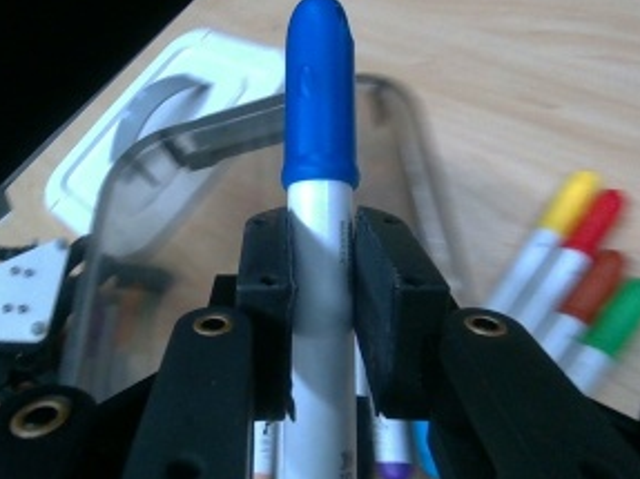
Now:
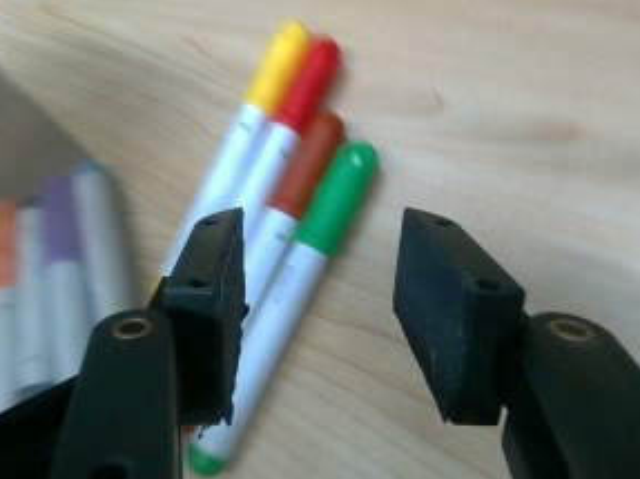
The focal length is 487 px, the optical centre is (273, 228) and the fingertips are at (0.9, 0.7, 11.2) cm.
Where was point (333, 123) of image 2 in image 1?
[618, 258]
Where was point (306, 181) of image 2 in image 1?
[595, 297]
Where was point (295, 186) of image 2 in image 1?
[585, 299]
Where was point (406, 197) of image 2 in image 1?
out of view
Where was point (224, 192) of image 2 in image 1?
[516, 292]
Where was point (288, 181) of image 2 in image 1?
[579, 294]
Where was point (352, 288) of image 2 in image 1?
[624, 390]
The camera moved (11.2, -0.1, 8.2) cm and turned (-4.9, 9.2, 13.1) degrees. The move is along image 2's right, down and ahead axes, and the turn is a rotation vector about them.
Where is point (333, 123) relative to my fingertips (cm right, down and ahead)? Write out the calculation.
In image 1: (618, 258)
Lens distortion: small
Corrected for the turn = (618, 258) rotated by (4.9, -9.2, -13.1) degrees = (507, 152)
Shift in x = 507 − 333 = 174 px
Pixels from centre = 507 − 273 = 234 px
Depth = (focal length × move right − pixels from centre × move ahead) ÷ shift = (487 × 11.2 − 234 × 8.2) ÷ 174 = (5454.4 − 1918.8) ÷ 174 = 3535.6 ÷ 174 = 20.3 cm
Right of the camera = (x − centre x) × depth ÷ focal length = (333 − 273) × 20.3 ÷ 487 = 2.5 cm
Down from the camera = (y − centre y) × depth ÷ focal length = (123 − 228) × 20.3 ÷ 487 = -4.4 cm
Offset = (right, down, depth) − fingertips = (2.5, -4.4, 20.3) − (0.9, 0.7, 11.2) = (1.6, -5.1, 9.1) cm
Would closing now pinch that exact spot? no
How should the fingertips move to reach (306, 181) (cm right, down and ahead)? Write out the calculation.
In image 1: (595, 297)
Lens distortion: small
Corrected for the turn = (595, 297) rotated by (4.9, -9.2, -13.1) degrees = (494, 192)
Shift in x = 494 − 306 = 188 px
Pixels from centre = 494 − 273 = 221 px
Depth = (focal length × move right − pixels from centre × move ahead) ÷ shift = (487 × 11.2 − 221 × 8.2) ÷ 188 = (5454.4 − 1812.2) ÷ 188 = 3642.2 ÷ 188 = 19.4 cm
Right of the camera = (x − centre x) × depth ÷ focal length = (306 − 273) × 19.4 ÷ 487 = 1.3 cm
Down from the camera = (y − centre y) × depth ÷ focal length = (181 − 228) × 19.4 ÷ 487 = -1.9 cm
Offset = (right, down, depth) − fingertips = (1.3, -1.9, 19.4) − (0.9, 0.7, 11.2) = (0.4, -2.6, 8.2) cm
Would closing now pinch that exact spot? no
